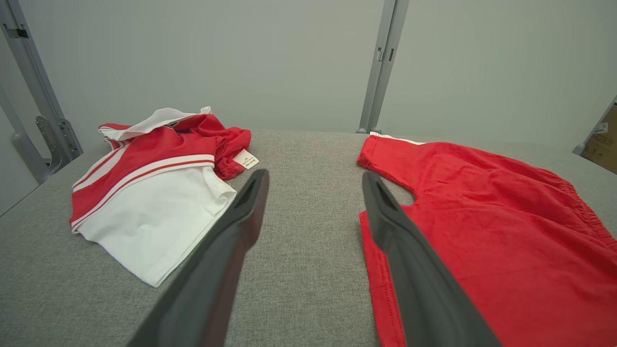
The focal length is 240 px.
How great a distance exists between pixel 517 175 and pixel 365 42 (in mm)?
494

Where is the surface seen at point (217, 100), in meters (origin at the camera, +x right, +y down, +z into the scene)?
(-0.253, -0.189, 0.654)

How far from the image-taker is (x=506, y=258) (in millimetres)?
219

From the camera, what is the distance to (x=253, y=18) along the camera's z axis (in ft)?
1.80

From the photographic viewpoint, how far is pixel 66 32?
51.5 cm

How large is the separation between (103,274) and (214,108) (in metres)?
0.56

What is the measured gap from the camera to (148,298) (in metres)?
0.17

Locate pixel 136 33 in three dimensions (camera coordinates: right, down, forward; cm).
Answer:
(-40.5, -31.7, 53.1)

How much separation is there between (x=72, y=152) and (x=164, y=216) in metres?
0.74

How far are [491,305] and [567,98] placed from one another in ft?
3.30

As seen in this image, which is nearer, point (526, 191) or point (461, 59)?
point (526, 191)

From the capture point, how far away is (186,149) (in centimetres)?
26.1

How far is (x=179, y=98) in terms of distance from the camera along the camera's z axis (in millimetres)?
635

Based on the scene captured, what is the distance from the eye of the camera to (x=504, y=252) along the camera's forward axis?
0.732 ft

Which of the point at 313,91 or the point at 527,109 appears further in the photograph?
the point at 527,109

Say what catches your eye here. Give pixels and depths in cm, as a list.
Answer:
- shorts [482,217]: 25.1 cm

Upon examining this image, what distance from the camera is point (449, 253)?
0.22 meters

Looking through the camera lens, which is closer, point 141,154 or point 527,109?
point 141,154
